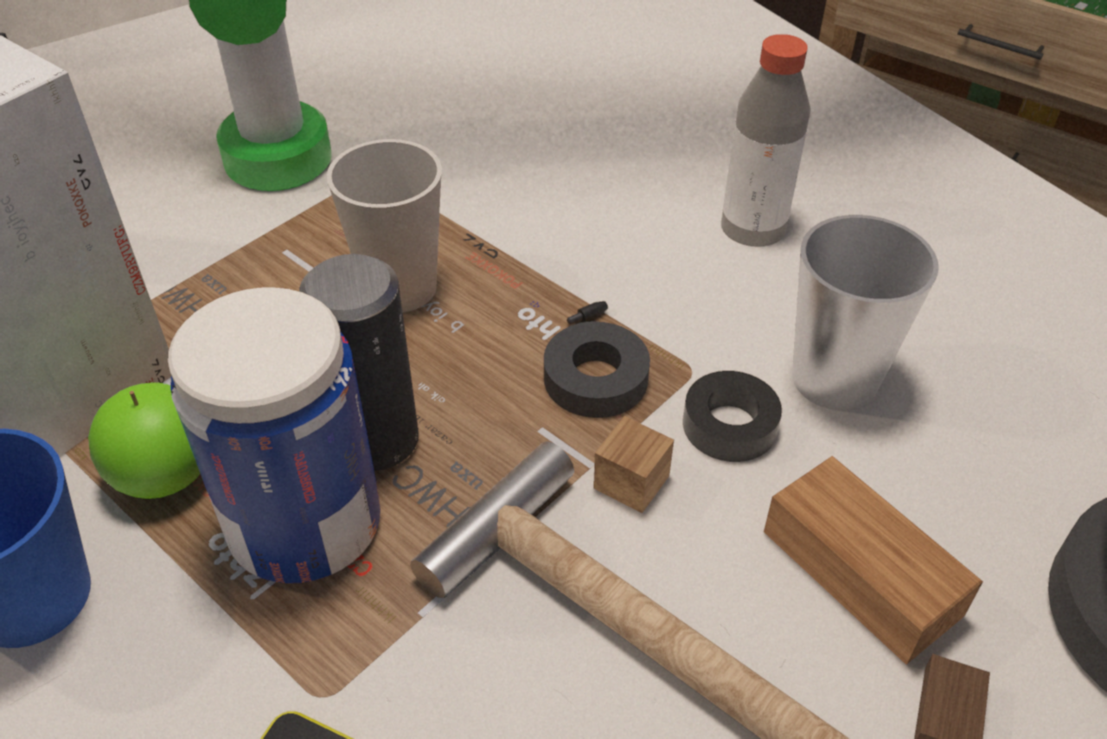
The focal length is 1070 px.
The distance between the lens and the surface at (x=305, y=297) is 21.2 inches.
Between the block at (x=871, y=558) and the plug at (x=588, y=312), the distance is 10.4 inches.
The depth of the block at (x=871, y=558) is 22.3 inches.
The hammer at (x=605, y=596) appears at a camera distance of 22.2 inches.
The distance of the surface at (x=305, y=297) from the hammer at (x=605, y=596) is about 8.7 inches.
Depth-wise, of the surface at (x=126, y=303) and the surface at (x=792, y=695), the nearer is the surface at (x=792, y=695).
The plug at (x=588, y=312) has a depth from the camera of 29.0 inches.
